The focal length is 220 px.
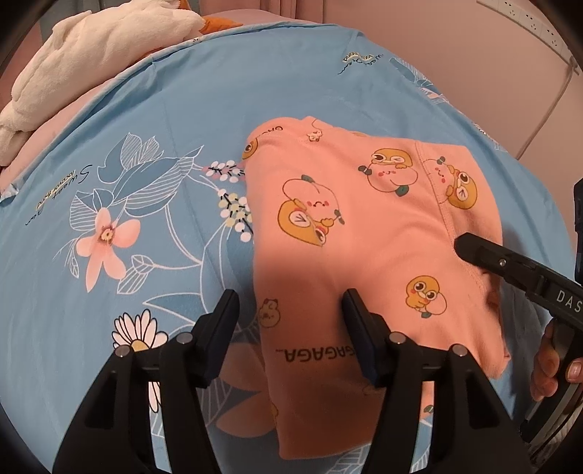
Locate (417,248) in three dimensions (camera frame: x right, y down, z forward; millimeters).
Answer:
(73, 6, 115)

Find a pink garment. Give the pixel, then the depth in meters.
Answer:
(364, 226), 0.125 meters

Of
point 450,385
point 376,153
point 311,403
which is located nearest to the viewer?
point 450,385

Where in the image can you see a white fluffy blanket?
(91, 54)

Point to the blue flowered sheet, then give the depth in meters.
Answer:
(153,120), 0.231 meters

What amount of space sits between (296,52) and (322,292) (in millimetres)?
414

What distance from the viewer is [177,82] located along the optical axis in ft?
0.858

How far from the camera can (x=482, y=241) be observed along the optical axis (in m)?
0.103

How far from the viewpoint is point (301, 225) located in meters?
0.112

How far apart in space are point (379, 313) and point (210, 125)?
0.245m

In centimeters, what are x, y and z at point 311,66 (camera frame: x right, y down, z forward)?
(3.5, -29.6, 30.2)

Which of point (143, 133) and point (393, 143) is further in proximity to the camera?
point (143, 133)

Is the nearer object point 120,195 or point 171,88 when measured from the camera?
point 120,195

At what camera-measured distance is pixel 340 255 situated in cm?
11.6

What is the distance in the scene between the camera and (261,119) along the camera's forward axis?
0.226 m

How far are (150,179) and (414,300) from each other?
0.760 feet

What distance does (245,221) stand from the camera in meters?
0.155

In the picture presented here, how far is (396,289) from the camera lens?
107 millimetres

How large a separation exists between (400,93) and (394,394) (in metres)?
0.401

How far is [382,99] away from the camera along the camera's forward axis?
268 millimetres
